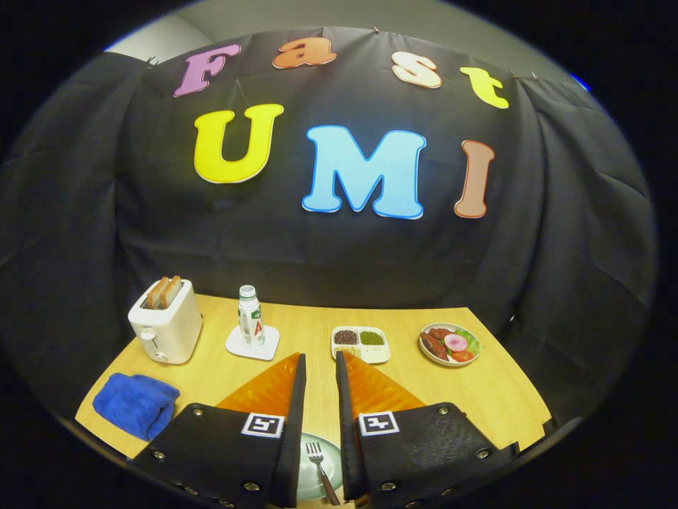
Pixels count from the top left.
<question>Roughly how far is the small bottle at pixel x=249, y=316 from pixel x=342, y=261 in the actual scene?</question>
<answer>The distance is about 0.337 m.</answer>
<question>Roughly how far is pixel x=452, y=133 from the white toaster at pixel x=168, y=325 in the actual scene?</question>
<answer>The distance is about 0.923 m.</answer>
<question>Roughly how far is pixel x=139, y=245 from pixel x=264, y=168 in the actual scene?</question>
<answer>The distance is about 0.552 m.</answer>
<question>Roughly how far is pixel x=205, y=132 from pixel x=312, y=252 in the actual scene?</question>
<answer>The distance is about 0.531 m.</answer>
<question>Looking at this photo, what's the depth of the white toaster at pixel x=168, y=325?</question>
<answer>The camera is 0.320 m from the white toaster at pixel x=168, y=325.</answer>
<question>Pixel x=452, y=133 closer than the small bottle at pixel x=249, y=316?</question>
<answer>No</answer>
